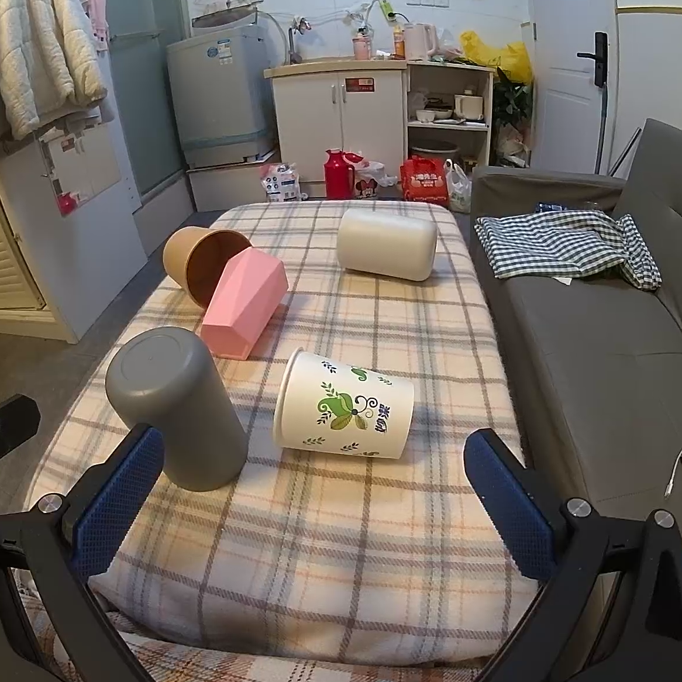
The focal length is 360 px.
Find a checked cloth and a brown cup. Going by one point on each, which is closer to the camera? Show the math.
Checked cloth: at (327, 558), depth ≈ 18.4 cm
Brown cup: at (197, 254), depth ≈ 35.4 cm
Compare the depths: 18.4 < 35.4
Closer to the camera: checked cloth
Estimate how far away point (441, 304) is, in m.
0.361
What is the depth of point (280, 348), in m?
0.334
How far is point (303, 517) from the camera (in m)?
0.208
